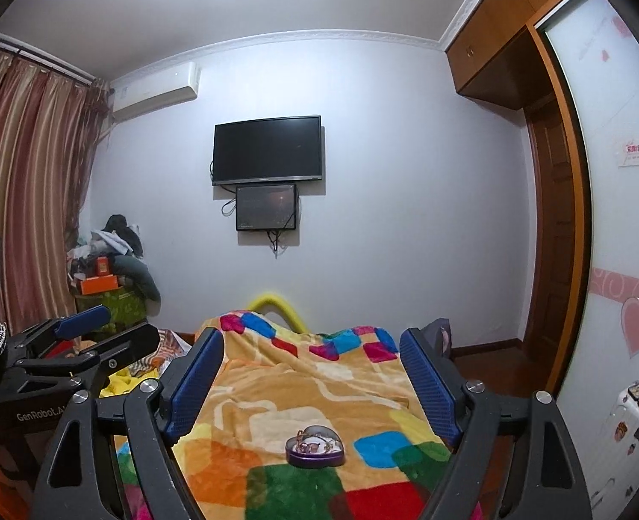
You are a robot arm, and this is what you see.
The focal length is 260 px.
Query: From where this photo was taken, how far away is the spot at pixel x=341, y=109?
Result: approx. 5.3 feet
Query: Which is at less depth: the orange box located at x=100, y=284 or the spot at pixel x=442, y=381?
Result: the spot at pixel x=442, y=381
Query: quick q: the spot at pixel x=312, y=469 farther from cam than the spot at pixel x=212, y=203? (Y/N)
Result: N
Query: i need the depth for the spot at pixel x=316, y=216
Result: approx. 5.6 feet
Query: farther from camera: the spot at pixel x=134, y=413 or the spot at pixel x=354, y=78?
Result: the spot at pixel x=354, y=78
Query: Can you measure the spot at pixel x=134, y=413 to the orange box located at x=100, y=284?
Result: approx. 6.0 feet
